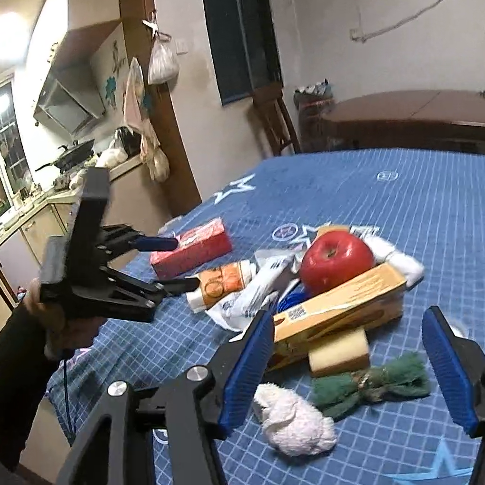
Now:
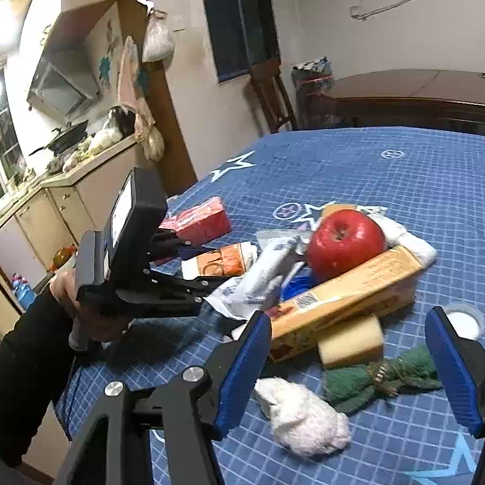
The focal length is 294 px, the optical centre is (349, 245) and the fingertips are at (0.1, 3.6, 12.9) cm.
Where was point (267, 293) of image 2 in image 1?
[264, 307]
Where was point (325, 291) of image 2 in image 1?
[315, 305]
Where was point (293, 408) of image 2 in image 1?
[282, 410]
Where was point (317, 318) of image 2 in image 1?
[306, 329]
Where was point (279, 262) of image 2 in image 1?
[275, 279]
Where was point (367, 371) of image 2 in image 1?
[353, 378]
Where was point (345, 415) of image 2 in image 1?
[331, 419]
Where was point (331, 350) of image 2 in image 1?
[319, 358]
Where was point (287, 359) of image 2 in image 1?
[280, 367]
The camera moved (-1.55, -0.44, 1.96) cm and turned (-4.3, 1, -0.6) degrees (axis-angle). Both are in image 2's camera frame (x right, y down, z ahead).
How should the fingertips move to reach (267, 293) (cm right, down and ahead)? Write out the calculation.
Match in image 1: (264, 307)
Lens distortion: small
With the camera's turn undone = (264, 307) rotated by (4.3, -1, 0.6) degrees = (259, 284)
Parallax in y = 284 - 293 = -9 px, too small to triangulate
Depth: about 27.3 cm
Right of the camera: about -7.9 cm
Down from the camera: about 4.6 cm
Offset = (right, down, depth) - fingertips = (-7.9, 4.6, 27.3) - (0.1, 3.6, 12.9) = (-8.0, 1.0, 14.4) cm
Would the fingertips close on that exact spot? no
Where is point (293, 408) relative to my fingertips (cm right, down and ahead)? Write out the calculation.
Match in image 1: (282, 410)
Lens distortion: too large to triangulate
Depth: about 16.8 cm
Right of the camera: about -3.7 cm
Down from the camera: about 10.6 cm
Offset = (right, down, depth) - fingertips = (-3.7, 10.6, 16.8) - (0.1, 3.6, 12.9) = (-3.8, 7.0, 3.9) cm
Would the fingertips close on that exact spot? no
